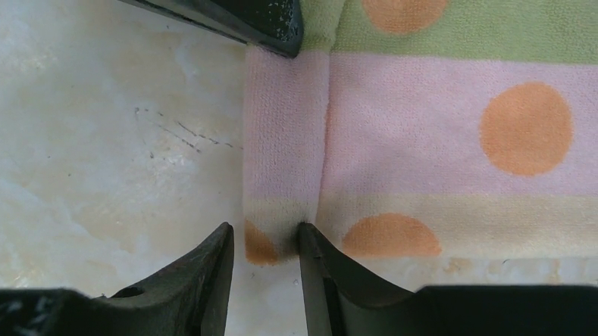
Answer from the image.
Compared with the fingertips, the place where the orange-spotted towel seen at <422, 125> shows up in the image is higher.
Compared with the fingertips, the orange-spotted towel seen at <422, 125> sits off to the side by 7.2 cm right.
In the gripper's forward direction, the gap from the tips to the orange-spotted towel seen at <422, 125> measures 3.9 cm.
